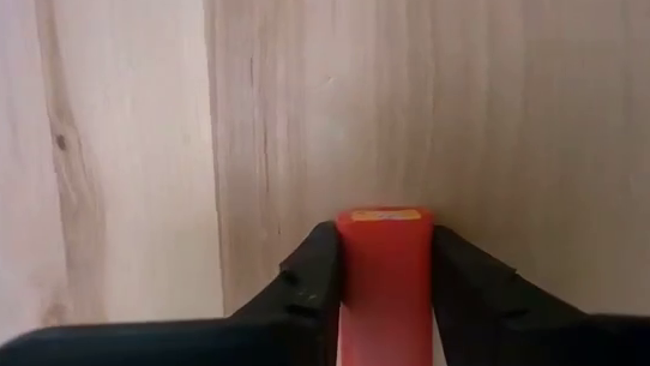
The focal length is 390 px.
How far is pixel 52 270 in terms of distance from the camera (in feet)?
0.391

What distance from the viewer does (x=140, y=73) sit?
0.356ft

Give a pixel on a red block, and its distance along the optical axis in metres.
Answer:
[384, 275], 0.095 metres

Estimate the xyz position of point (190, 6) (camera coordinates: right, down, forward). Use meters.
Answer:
(-0.036, -0.047, 0.105)

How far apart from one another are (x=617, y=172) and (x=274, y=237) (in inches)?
3.76

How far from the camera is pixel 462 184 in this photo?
0.340ft

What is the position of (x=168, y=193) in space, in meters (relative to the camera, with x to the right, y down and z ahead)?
(-0.044, 0.003, 0.112)

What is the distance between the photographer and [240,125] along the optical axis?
108 mm

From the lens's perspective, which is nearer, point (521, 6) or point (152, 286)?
point (521, 6)

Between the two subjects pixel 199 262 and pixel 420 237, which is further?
pixel 199 262

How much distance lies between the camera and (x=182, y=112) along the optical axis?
10.9cm

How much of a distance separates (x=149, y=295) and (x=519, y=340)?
10.1 cm

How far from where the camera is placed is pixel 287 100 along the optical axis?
0.105 m

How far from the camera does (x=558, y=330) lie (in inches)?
2.09

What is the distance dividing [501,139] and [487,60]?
0.070ft

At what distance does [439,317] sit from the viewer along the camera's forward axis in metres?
0.093

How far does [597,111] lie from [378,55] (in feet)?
0.197
